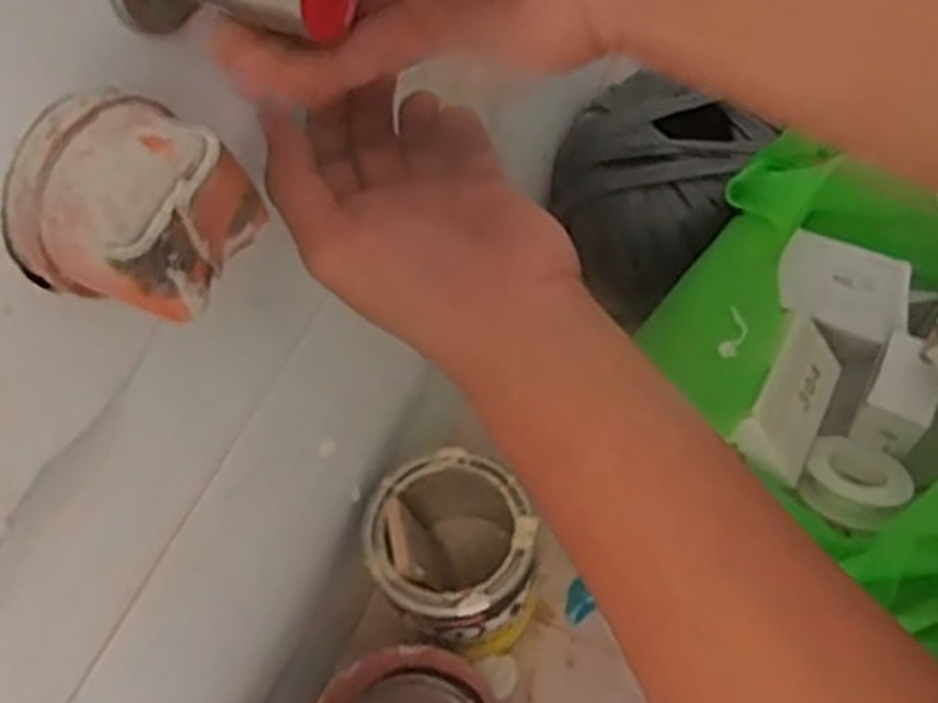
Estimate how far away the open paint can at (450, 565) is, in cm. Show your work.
Edge pixels: (455, 446), (455, 651)
True size ~ 13.5 cm
Size in the image = 651 - 446 = 205 px
Focal length ~ 950 px
Distance = focal length * true size / size in the image = 950 * 13.5 / 205 = 62.6 cm
